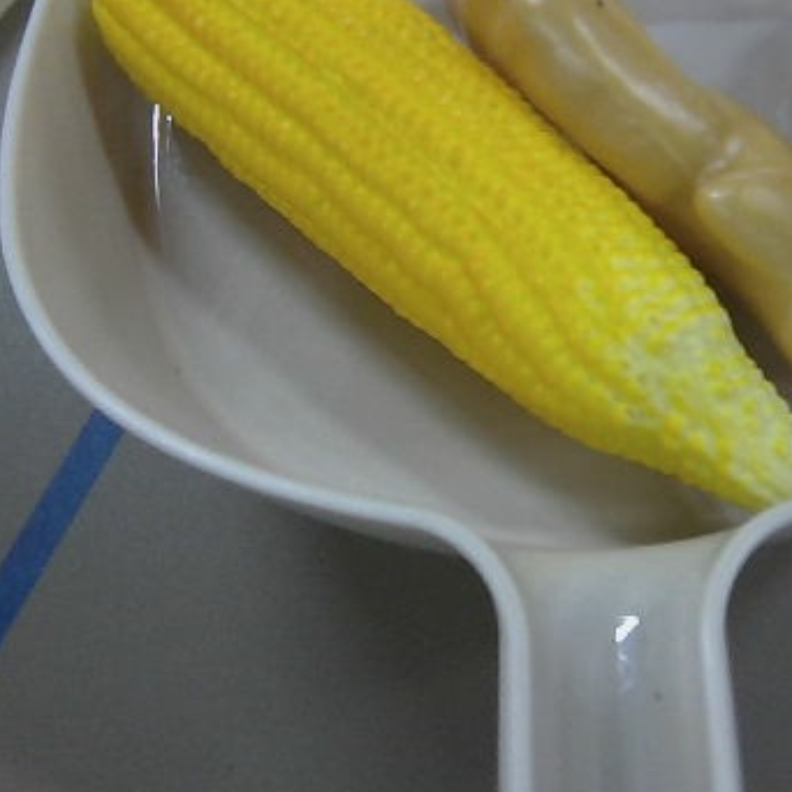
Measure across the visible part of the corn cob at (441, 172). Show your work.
True span: about 4.3 cm
Edge pixels: (355, 274), (511, 91)
Span in the image = sqrt((511 - 355)^2 + (274 - 91)^2) = 240 px
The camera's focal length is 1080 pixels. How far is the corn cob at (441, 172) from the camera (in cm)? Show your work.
Distance from the camera = focal length * true span / span in the image = 1080 * 4.3 / 240 = 19.4 cm
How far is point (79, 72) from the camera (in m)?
0.204
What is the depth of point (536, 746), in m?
0.128
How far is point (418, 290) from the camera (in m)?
0.187
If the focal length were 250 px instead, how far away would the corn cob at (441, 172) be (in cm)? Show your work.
Distance from the camera = focal length * true span / span in the image = 250 * 4.3 / 240 = 4.5 cm
